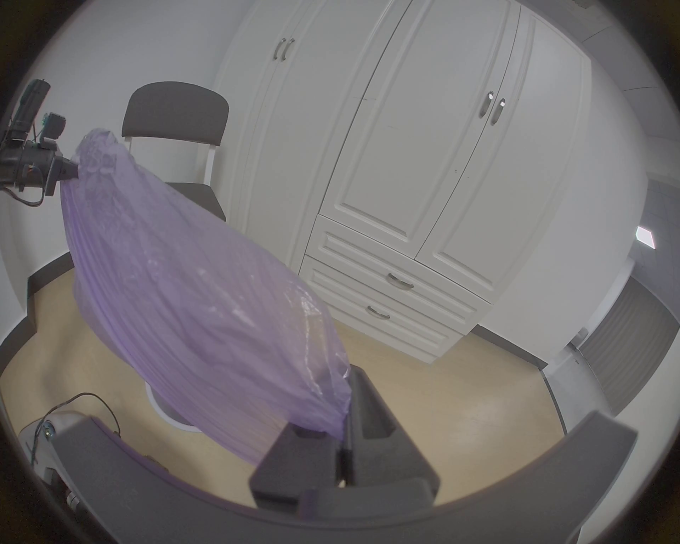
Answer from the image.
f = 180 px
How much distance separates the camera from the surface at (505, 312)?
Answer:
Its depth is about 111.9 cm.
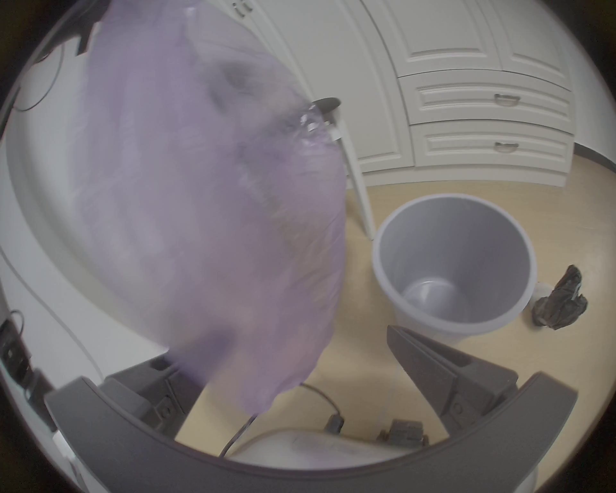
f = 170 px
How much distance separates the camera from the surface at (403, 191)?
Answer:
Its depth is about 65.4 cm.
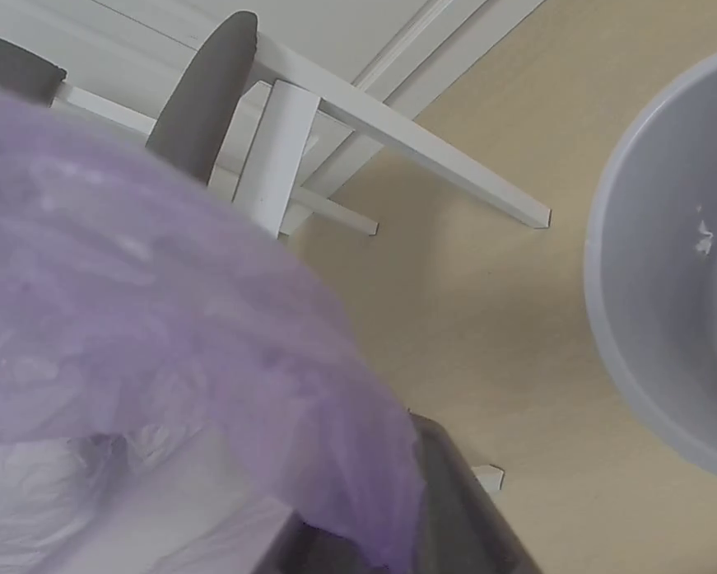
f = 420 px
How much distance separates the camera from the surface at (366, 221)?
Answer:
Its depth is about 80.5 cm.
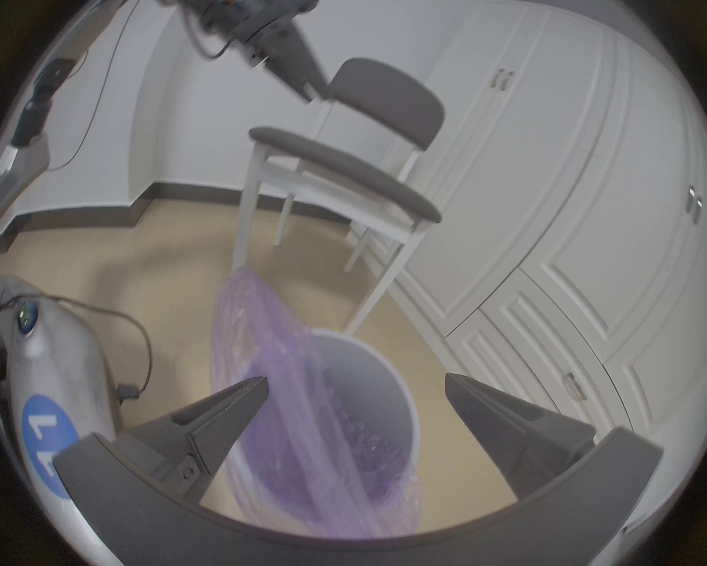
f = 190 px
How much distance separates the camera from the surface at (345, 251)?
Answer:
Its depth is about 102.2 cm.
